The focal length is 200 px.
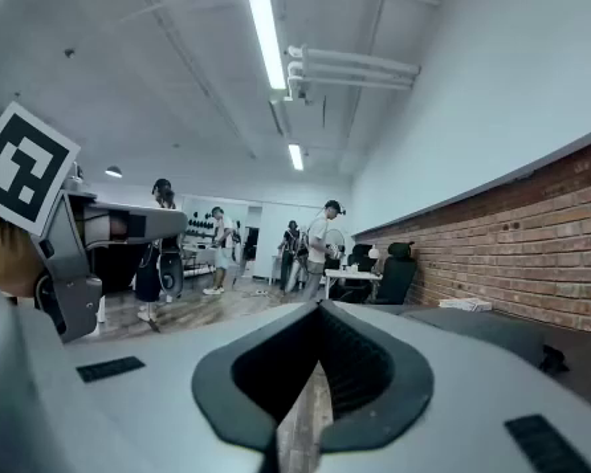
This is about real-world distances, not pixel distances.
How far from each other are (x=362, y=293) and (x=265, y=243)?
10.592 feet

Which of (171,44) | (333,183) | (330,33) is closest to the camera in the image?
(330,33)

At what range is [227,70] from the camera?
7.142ft

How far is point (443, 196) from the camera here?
3.633 ft

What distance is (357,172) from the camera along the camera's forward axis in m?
4.300

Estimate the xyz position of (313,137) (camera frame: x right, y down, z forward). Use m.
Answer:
(0.257, -1.548, 2.877)

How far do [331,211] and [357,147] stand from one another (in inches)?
67.46

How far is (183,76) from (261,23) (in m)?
1.837

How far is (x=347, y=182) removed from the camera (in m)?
4.781

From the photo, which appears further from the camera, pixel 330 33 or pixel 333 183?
pixel 333 183

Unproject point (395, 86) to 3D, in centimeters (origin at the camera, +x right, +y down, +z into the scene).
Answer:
(97.5, -147.3, 149.3)

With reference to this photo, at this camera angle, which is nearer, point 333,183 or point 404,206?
point 404,206

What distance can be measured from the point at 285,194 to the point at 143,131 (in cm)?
361.8

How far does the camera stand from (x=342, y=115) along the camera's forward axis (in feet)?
9.112

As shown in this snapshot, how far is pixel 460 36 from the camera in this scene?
2.051 ft

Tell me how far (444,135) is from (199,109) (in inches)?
147.15

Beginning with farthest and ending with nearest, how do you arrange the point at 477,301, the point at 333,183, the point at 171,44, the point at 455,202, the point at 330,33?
the point at 333,183 > the point at 171,44 > the point at 330,33 > the point at 455,202 > the point at 477,301

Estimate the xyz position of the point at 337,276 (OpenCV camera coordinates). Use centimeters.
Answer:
(46.9, 46.2, 227.2)

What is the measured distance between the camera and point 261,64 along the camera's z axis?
6.718 ft

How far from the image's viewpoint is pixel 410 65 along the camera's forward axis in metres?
1.248

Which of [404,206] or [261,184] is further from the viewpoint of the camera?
[261,184]

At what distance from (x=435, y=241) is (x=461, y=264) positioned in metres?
0.375

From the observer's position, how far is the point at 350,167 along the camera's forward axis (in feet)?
14.265
